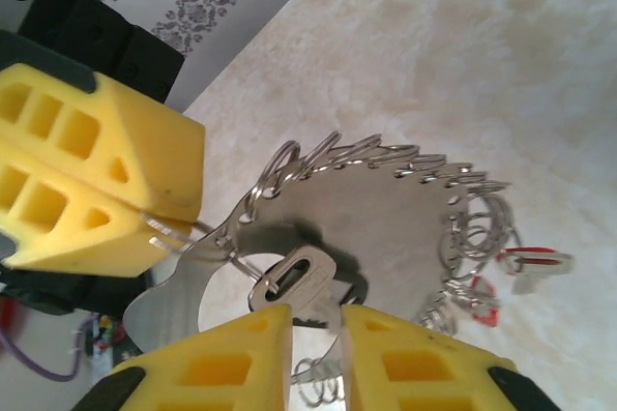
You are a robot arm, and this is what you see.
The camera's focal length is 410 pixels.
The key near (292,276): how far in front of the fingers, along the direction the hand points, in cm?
2.8 cm forward.
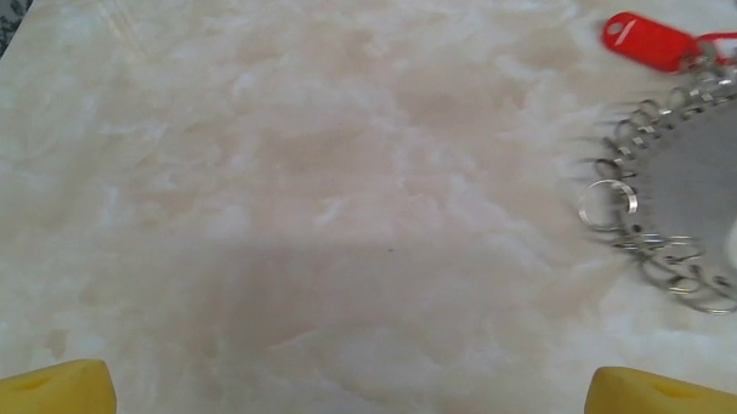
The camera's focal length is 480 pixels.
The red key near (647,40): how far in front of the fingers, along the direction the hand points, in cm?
20.1 cm forward.
